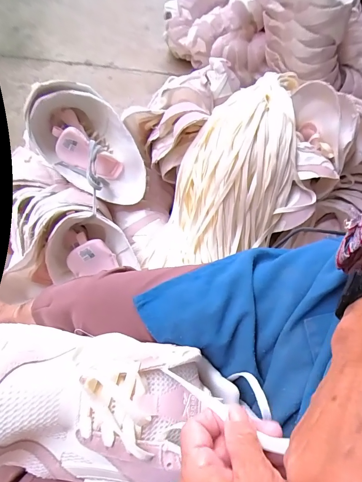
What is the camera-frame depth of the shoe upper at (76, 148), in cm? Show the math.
Opposite edges: (30, 91), (145, 191)
Actual span parallel to the image plane ≈ 29.5 cm
Apparent span = √((145 - 30)² + (191 - 91)²) = 152 px
Focal length ≈ 310 px
Distance = focal length × actual span / apparent span = 310 × 29.5 / 152 = 60.2 cm
